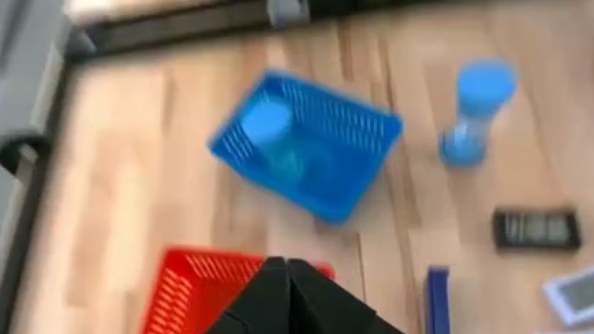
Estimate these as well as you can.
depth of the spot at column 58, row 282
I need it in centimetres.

~50.8 centimetres

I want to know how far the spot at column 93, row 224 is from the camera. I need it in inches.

~21.8 inches

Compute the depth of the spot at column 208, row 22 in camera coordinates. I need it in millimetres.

~762 millimetres

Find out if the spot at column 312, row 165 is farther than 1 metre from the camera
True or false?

False

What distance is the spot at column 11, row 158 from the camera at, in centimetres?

~65.9 centimetres

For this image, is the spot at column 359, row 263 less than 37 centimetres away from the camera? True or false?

False

